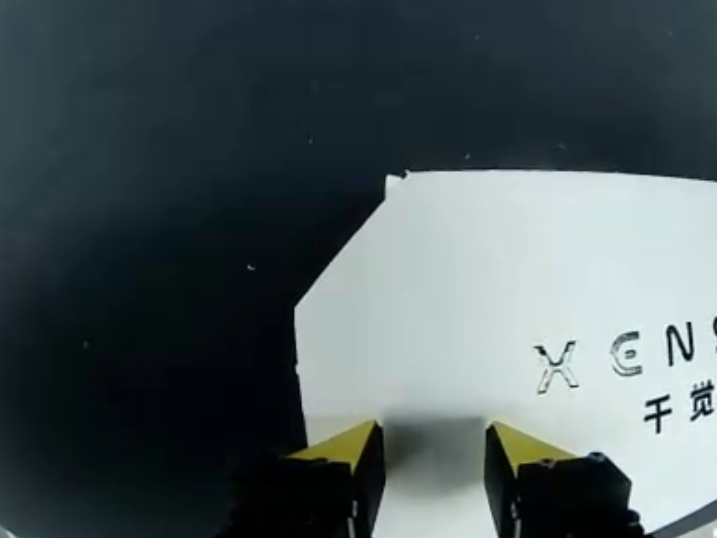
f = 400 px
> Camera-to-point at <470, 336> range?
111 mm.
> What's the as-the-crow-flies distance from the point at <487, 138> to the point at <235, 453>?
178 mm.
> How far off is the point at <470, 336> from the point at <622, 82>?
166 mm.
> Find the depth of the point at <622, 82>.
157 mm.
> I need to know if the point at <457, 470> is closer than 40 mm to the camera. Write 1 for yes and 0 for no.
0
> Estimate the real-world distance between the point at <608, 261> and the point at <457, 470>.
85 mm.
